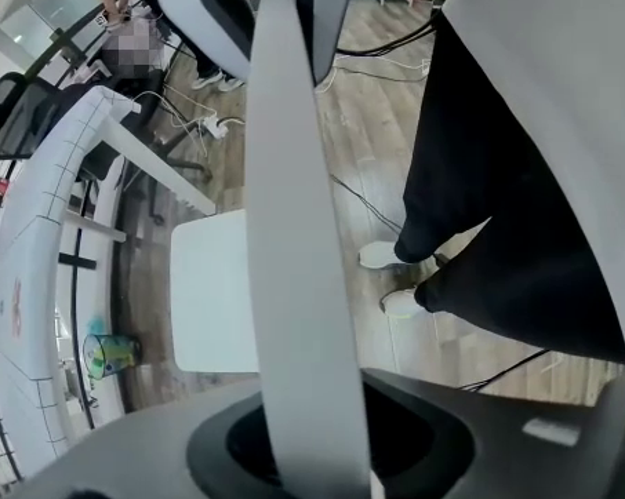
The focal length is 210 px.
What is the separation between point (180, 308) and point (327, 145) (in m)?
0.999

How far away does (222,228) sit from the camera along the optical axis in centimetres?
51.1

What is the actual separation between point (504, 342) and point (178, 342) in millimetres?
1267

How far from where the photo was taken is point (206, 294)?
0.479m

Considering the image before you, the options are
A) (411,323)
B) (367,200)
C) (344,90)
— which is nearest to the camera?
(411,323)

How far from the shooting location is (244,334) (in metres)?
0.447

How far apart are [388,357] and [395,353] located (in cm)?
3.4

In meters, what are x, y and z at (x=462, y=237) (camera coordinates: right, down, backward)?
(0.685, -0.067, -0.833)

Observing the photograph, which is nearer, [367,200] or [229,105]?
[367,200]

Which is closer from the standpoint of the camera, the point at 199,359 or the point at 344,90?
the point at 199,359

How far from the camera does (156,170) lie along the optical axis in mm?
654

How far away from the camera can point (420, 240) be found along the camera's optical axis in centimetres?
54.2

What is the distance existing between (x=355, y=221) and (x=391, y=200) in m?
0.200

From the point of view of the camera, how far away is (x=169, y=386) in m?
0.834

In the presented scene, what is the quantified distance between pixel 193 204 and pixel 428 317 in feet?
3.829

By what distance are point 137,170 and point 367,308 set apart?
1539mm

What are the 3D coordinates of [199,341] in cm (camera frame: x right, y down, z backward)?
(-28.8, 22.6, -45.9)

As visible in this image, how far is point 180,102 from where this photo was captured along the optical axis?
4.507 feet

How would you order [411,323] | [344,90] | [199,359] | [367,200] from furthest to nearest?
[344,90] → [367,200] → [411,323] → [199,359]

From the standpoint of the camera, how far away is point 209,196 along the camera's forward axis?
1.082 meters

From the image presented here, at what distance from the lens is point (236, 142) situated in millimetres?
1158

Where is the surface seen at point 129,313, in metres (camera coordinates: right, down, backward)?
(-1.098, 0.354, -0.975)

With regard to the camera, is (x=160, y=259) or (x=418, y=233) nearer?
(x=418, y=233)
